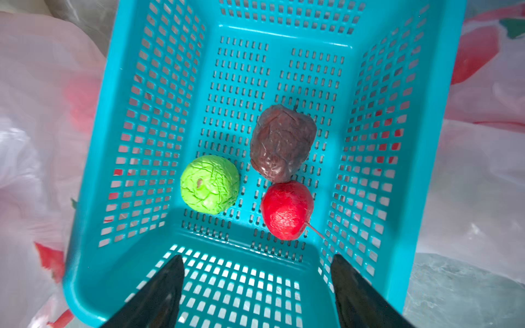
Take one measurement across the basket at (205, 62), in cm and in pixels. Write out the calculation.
Real span ≈ 27.1 cm
Edges: (86, 164), (432, 164)
Span in the image = 432 - 86 = 346 px
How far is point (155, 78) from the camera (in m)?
0.192
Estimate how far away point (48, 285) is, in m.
0.151
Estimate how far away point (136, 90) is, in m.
0.180
